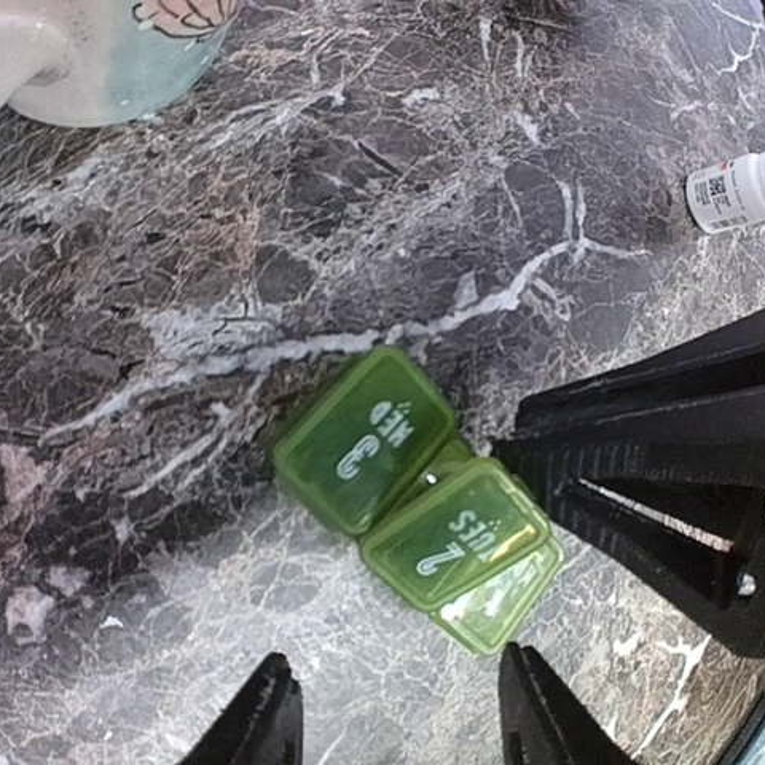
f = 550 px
How far across, left or right, is the teal mug from the jaws? Answer in centimetres. Count right as positive.
=> -6.7
Do I correct left or right to get aligned with the white plastic pill bottle?
=> right
Along the gripper's forward direction, how far do the fingertips have left to the teal mug? Answer in centimetres.
=> 3.9
Is it an upward or downward move in the gripper's image to point at the white plastic pill bottle?
=> up
How far is the white plastic pill bottle from me, looking through this camera? Answer in centimetres.
=> 19.9
How much approach distance remains between the fingertips and the lid near column 443, row 542? Answer in centimetres.
=> 3.6
Do we move right or left to line up with the lid near column 443, row 542?
=> right
